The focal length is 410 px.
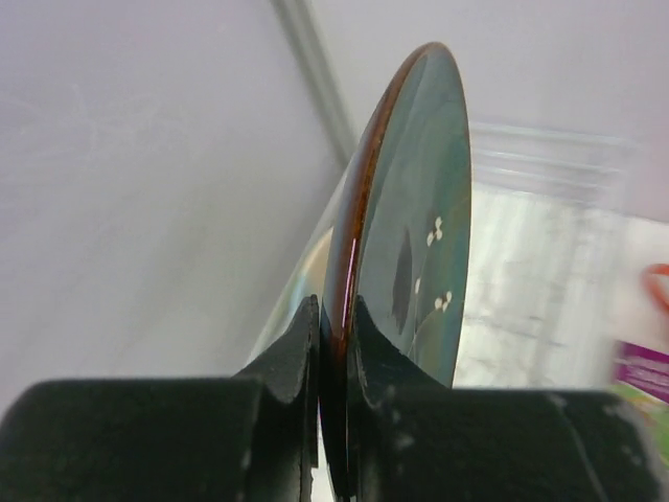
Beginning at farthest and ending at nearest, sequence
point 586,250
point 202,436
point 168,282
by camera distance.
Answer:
point 586,250
point 168,282
point 202,436

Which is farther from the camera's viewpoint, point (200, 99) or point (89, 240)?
point (200, 99)

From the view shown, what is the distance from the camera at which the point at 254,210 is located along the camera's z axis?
518mm

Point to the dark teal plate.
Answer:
[418,209]

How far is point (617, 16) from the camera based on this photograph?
328mm

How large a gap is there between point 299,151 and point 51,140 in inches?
12.15

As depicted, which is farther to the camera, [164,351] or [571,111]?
[164,351]

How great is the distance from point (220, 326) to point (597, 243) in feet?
1.597

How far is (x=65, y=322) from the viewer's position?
13.84 inches

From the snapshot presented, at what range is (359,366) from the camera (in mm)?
82

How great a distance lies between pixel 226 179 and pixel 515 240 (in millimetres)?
374

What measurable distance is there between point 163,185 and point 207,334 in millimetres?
203

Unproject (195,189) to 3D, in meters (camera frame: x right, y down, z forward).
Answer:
(-0.152, -0.066, 0.430)

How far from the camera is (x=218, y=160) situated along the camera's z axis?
0.445 m

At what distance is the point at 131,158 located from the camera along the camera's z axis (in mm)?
359

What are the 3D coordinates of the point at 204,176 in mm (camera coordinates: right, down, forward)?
(-145, -81, 434)

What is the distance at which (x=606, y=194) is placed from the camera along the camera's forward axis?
0.493 metres

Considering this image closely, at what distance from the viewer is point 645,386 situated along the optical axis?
399mm
